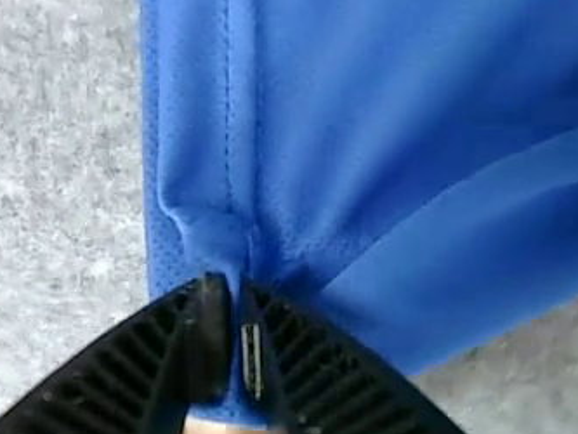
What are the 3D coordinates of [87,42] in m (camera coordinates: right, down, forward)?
(-0.048, -0.042, 0.186)

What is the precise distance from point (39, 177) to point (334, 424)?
0.134 meters

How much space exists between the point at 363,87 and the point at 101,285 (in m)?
0.100

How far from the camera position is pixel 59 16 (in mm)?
182

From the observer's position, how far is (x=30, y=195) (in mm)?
208

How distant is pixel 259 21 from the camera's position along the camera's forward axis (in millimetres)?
163

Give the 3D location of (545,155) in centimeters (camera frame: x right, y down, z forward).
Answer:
(5.6, -1.4, 17.5)

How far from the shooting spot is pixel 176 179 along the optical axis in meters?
0.174

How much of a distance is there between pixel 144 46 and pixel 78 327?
3.93 inches

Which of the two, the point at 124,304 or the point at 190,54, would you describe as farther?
the point at 124,304

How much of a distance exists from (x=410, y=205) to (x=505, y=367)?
0.294ft

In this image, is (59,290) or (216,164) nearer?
(216,164)

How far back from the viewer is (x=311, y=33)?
6.50 inches

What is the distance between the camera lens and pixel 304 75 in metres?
0.169

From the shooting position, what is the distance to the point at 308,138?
0.570 feet

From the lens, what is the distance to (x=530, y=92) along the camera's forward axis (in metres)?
0.175

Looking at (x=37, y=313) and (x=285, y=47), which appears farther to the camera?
(x=37, y=313)

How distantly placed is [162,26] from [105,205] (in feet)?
0.210

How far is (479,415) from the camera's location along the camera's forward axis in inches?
10.12

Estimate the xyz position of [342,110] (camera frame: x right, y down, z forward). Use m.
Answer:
(0.012, -0.023, 0.172)

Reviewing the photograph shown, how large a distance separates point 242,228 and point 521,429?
136 mm
